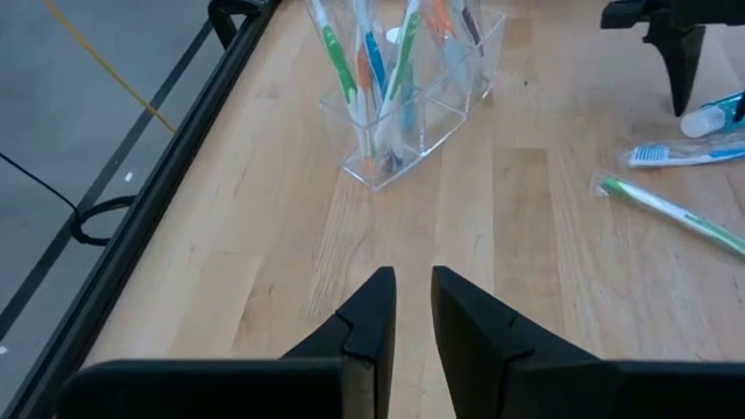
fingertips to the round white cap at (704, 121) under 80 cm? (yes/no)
yes
